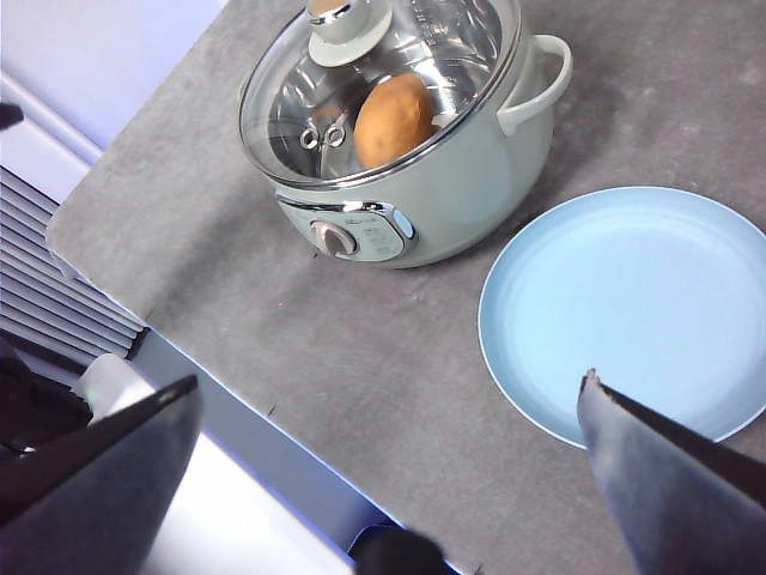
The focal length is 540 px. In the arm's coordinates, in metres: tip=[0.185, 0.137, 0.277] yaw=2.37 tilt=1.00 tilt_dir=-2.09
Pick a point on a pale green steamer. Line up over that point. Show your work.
Pale green steamer: pixel (455, 179)
Spot straight below the gripper: (541, 548)
Offset right in the picture ≈ -0.014 m
Offset up in the picture ≈ 0.222 m
Picture right, in the arm's axes = (cos(yaw), sin(yaw)) = (cos(2.37), sin(2.37)) = (-0.717, 0.697)
Picture up, in the arm's axes = (-sin(yaw), cos(yaw)) = (-0.697, -0.717)
Move = offset right × picture right + offset up × picture up = -0.014 × (-0.717, 0.697) + 0.222 × (-0.697, -0.717) = (-0.145, -0.169) m
New position = tip + move = (0.185, 0.137) + (-0.145, -0.169) = (0.040, -0.032) m
Length of the move = √((-0.145)² + (-0.169)²) = 0.223 m
Lined up to begin with (within 0.02 m)? 0.223 ≥ 0.02, so no
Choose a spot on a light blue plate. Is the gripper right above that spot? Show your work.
Light blue plate: pixel (628, 306)
Spot straight below the gripper: (541, 548)
Offset right in the picture ≈ 0.085 m
Offset up in the picture ≈ 0.151 m
Picture right, in the arm's axes = (cos(yaw), sin(yaw)) = (cos(2.37), sin(2.37)) = (-0.717, 0.697)
Picture up, in the arm's axes = (-sin(yaw), cos(yaw)) = (-0.697, -0.717)
Move = offset right × picture right + offset up × picture up = 0.085 × (-0.717, 0.697) + 0.151 × (-0.697, -0.717) = (-0.166, -0.049) m
New position = tip + move = (0.185, 0.137) + (-0.166, -0.049) = (0.019, 0.088) m
Length of the move = √((-0.166)² + (-0.049)²) = 0.173 m
Lined up (within 0.02 m)? 0.173 ≥ 0.02, so no
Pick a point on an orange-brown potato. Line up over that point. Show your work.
Orange-brown potato: pixel (393, 117)
Spot straight below the gripper: (541, 548)
Offset right in the picture ≈ -0.059 m
Offset up in the picture ≈ 0.301 m
Picture right, in the arm's axes = (cos(yaw), sin(yaw)) = (cos(2.37), sin(2.37)) = (-0.717, 0.697)
Picture up, in the arm's axes = (-sin(yaw), cos(yaw)) = (-0.697, -0.717)
Move = offset right × picture right + offset up × picture up = -0.059 × (-0.717, 0.697) + 0.301 × (-0.697, -0.717) = (-0.167, -0.257) m
New position = tip + move = (0.185, 0.137) + (-0.167, -0.257) = (0.018, -0.120) m
Length of the move = √((-0.167)² + (-0.257)²) = 0.306 m
Lined up to begin with (within 0.02 m)? 0.306 ≥ 0.02, so no
